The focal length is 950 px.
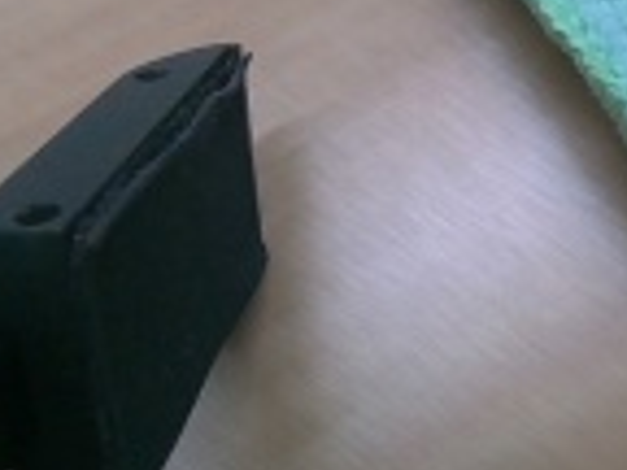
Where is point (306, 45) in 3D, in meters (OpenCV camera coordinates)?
(-0.001, -0.025, 0.128)

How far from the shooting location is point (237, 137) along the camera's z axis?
3.70 inches

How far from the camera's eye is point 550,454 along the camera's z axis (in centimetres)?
11.1

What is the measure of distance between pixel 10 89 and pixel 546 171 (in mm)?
70

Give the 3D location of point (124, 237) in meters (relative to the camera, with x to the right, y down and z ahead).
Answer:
(-0.013, 0.000, 0.074)

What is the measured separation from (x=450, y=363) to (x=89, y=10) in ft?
0.220

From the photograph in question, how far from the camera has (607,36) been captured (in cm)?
10.3

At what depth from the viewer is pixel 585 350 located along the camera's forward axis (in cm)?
11.3

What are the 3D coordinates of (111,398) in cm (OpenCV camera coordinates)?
(-1.4, 1.1, 7.3)

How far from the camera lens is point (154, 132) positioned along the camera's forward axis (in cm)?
8.2

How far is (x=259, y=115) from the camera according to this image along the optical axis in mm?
127

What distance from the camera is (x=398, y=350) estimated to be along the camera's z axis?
117 mm

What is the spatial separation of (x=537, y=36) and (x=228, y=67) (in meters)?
0.045

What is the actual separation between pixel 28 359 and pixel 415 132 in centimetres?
6.4

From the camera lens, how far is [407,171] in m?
0.122

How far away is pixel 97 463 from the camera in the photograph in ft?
0.243

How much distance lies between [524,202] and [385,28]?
0.100 ft

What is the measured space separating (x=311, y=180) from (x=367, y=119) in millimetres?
11
